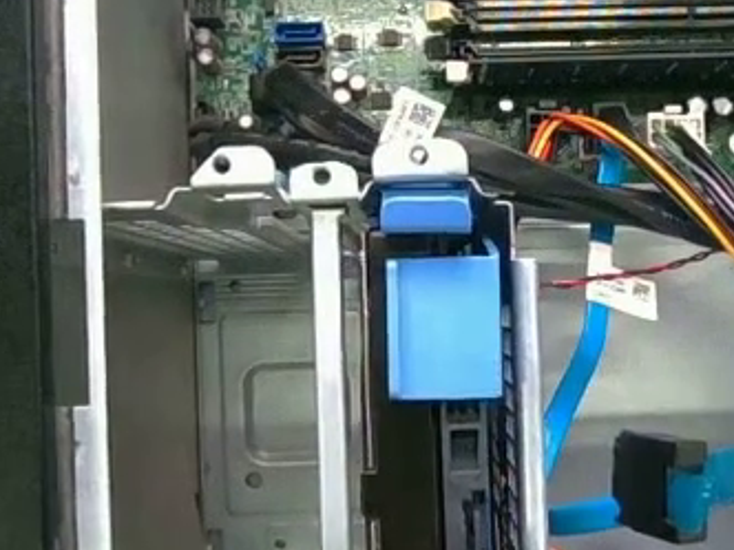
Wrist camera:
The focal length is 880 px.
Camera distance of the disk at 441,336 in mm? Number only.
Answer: 162
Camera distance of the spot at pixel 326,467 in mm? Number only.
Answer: 167
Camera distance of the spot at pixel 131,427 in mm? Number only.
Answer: 241
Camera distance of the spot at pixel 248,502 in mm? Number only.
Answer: 320
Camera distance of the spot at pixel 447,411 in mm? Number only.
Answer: 167
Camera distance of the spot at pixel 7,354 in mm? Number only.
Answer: 150
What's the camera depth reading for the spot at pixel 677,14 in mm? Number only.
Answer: 294
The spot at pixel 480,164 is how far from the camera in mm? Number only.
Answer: 239
